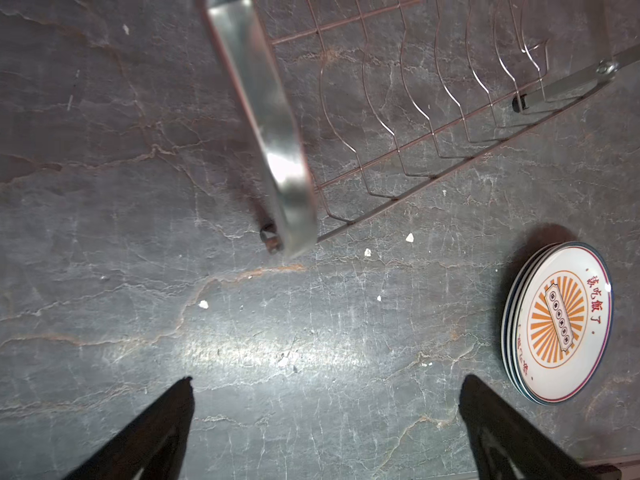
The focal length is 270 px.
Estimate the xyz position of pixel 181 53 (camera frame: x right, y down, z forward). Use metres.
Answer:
(-0.097, -0.123, 0.192)

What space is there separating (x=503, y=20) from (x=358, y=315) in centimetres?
33.0

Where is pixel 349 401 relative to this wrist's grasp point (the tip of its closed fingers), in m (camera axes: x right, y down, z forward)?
(0.026, 0.091, 0.160)

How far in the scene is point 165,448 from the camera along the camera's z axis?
0.271 feet

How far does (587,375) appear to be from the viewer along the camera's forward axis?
32.9 centimetres

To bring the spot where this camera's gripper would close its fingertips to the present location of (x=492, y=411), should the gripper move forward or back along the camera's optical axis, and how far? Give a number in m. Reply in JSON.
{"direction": "back", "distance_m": 0.019}

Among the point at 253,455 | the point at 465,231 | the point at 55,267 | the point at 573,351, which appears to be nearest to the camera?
the point at 55,267

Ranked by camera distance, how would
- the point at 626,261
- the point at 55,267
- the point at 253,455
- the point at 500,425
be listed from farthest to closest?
1. the point at 626,261
2. the point at 253,455
3. the point at 55,267
4. the point at 500,425

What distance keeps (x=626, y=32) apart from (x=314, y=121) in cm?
47.2

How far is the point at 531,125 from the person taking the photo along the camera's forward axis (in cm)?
30.7

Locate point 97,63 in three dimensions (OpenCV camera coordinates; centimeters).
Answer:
(-14.3, -10.6, 17.7)

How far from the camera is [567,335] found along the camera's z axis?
328mm

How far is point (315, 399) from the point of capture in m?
0.242

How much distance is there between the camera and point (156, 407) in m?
0.080

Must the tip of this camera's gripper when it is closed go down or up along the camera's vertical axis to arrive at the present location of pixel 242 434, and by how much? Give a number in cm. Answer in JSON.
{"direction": "down", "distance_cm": 9.8}

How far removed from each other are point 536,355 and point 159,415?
1.276 ft

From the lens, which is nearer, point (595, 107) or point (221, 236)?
point (221, 236)

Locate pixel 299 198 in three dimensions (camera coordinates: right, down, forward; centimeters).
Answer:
(-0.6, -1.1, 7.9)

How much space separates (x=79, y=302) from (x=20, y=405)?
0.221 feet

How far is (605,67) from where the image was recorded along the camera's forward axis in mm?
216

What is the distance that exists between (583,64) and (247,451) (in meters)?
0.550

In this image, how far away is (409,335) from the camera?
271mm

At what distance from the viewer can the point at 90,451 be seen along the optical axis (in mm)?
191

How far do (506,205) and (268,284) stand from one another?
0.910ft

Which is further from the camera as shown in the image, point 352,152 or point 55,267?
point 352,152

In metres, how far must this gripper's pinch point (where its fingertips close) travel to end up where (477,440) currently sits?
0.050

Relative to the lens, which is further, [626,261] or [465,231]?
[626,261]
